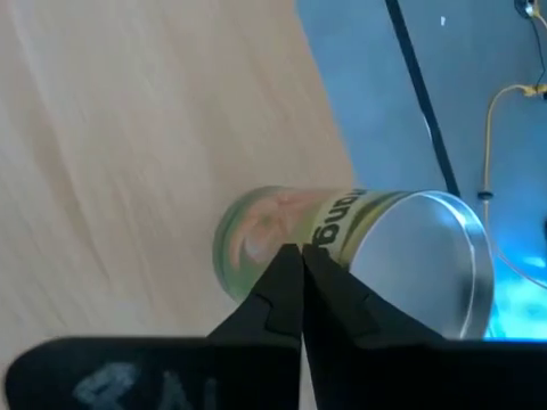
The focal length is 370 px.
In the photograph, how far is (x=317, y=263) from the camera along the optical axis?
9.2 centimetres

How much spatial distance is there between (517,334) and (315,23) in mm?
1981

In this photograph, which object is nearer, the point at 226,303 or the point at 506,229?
the point at 226,303

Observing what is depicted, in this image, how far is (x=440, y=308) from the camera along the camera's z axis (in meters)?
0.134

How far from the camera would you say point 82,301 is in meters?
0.155

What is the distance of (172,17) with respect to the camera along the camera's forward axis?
0.546 feet

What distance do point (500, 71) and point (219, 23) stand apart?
2164mm

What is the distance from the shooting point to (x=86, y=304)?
0.155 meters

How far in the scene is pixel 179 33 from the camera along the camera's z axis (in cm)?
16.8

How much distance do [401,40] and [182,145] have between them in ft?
5.409

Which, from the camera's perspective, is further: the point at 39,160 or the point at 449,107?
the point at 449,107

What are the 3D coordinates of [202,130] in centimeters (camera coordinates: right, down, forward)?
(-3.4, -3.6, 17.6)

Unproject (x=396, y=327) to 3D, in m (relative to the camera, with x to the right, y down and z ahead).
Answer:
(0.020, 0.020, 0.062)

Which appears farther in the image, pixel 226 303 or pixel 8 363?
pixel 226 303

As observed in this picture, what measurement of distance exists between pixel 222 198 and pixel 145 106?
0.056m

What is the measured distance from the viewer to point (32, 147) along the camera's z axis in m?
0.143

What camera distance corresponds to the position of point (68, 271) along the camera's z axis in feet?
0.496

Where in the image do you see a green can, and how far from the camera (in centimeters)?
(352,246), 10.8 centimeters
